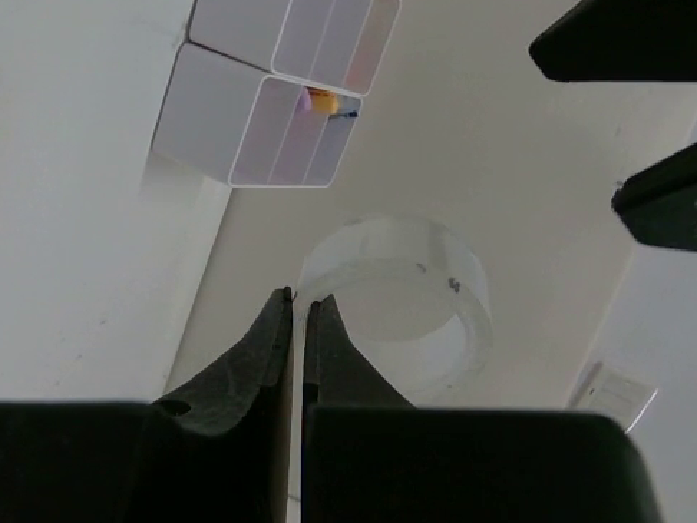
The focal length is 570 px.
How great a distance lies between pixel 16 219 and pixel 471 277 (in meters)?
0.277

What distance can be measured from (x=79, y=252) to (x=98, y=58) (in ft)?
0.487

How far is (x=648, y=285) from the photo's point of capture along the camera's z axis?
77.3cm

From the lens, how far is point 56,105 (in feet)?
0.978

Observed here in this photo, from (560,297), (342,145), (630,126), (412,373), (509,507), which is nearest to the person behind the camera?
(509,507)

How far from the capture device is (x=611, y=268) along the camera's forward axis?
71.9 cm

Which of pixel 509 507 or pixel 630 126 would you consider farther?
pixel 630 126

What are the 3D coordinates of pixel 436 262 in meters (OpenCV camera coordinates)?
(0.020, 0.000, 0.128)

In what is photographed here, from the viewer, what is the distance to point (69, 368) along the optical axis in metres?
0.468

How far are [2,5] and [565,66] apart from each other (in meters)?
0.230

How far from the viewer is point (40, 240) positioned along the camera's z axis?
34.0cm

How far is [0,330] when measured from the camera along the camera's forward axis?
0.338 meters

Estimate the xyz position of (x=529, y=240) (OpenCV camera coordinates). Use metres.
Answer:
(0.230, -0.028, 0.725)

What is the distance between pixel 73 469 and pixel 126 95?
1.261 feet

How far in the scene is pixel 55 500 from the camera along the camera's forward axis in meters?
0.031

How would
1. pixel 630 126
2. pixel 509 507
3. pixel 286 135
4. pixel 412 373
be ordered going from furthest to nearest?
pixel 630 126 > pixel 286 135 > pixel 412 373 > pixel 509 507

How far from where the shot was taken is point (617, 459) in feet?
0.110

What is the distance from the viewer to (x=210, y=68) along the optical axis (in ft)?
1.367

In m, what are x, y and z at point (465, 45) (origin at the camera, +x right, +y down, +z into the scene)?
(0.142, -0.263, 0.673)

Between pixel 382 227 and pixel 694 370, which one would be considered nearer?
pixel 382 227

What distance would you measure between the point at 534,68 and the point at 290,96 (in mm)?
354

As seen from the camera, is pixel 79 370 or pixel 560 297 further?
pixel 560 297

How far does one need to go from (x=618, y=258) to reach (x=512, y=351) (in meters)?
0.180
